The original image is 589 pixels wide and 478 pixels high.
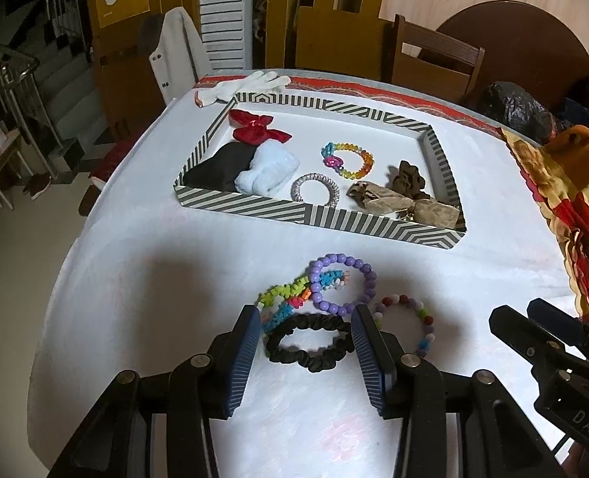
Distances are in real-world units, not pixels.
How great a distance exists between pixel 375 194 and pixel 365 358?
0.690 ft

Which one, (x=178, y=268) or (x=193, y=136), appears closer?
(x=178, y=268)

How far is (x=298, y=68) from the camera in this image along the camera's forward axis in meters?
0.863

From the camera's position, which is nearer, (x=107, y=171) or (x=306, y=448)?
(x=306, y=448)

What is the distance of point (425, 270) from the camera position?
0.844 ft

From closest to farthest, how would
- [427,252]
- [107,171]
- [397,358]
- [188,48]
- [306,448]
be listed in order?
[397,358], [306,448], [427,252], [188,48], [107,171]

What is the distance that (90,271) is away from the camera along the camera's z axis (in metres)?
0.234

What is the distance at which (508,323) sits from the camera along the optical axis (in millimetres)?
102

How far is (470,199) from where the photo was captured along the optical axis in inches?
12.85

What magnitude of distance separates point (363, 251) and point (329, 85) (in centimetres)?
41.1

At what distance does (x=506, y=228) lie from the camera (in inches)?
11.90

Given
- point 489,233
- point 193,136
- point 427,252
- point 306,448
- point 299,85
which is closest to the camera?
point 306,448

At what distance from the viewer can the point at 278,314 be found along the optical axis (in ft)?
0.717

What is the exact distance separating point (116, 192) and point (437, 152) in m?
0.471

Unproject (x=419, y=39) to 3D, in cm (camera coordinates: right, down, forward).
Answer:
(43.0, -71.9, 63.6)

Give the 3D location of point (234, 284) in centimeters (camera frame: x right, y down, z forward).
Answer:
(-5.7, 4.3, 23.9)

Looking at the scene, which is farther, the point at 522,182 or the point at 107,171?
the point at 107,171

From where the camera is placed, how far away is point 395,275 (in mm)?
252

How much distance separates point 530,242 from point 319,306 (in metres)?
0.373

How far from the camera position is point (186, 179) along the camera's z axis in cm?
25.3

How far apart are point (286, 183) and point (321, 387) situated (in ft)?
0.745

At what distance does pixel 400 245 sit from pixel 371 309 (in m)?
0.085

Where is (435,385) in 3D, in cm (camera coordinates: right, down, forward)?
(4.2, 4.4, 6.0)
